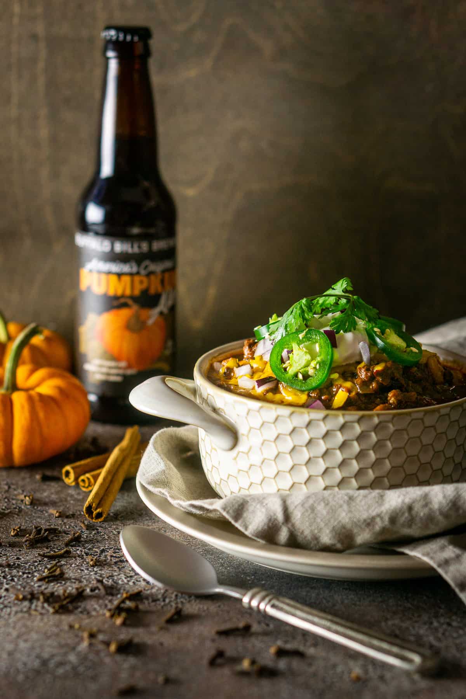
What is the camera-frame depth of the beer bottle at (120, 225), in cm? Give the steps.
Opposite edges: (125, 27), (125, 425)
Physical size parallel to the image plane ~ 23.0 cm
Apparent size = 425 - 27 = 398 px
Focal length ~ 1270 px
Depth = focal length * physical size / apparent size = 1270 * 23.0 / 398 = 73.4 cm
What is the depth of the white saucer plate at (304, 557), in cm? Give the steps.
Opposite edges: (137, 493), (436, 574)
Physical size parallel to the image plane ~ 13.0 cm
Apparent size = sqrt((436 - 137)**2 + (574 - 493)**2) = 310 px
Depth = focal length * physical size / apparent size = 1270 * 13.0 / 310 = 53.3 cm
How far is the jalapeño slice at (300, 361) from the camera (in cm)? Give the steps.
Opposite edges: (269, 358), (333, 358)
Physical size parallel to the image plane ~ 2.9 cm
Apparent size = 333 - 269 = 64 px
Depth = focal length * physical size / apparent size = 1270 * 2.9 / 64 = 57.5 cm
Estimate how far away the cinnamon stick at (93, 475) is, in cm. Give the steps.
Opposite edges: (77, 482), (146, 445)
Physical size parallel to the image plane ~ 4.0 cm
Apparent size = sqrt((146 - 77)**2 + (482 - 445)**2) = 78 px
Depth = focal length * physical size / apparent size = 1270 * 4.0 / 78 = 65.1 cm
